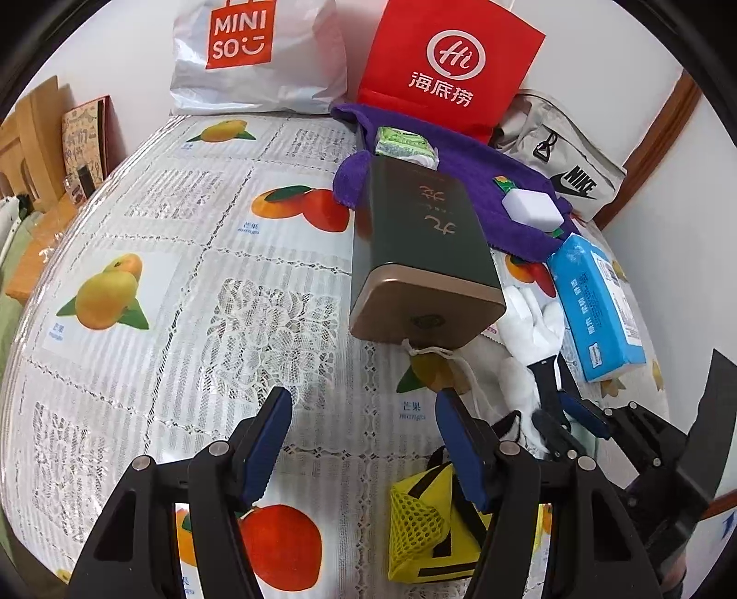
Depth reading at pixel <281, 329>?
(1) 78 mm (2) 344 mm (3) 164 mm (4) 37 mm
3
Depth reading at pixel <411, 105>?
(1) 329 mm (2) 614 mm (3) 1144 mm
1
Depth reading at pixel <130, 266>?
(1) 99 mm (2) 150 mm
2
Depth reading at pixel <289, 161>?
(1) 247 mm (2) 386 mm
1
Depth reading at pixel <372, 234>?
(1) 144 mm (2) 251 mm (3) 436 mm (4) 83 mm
1
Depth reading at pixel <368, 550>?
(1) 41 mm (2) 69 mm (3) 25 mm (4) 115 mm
4
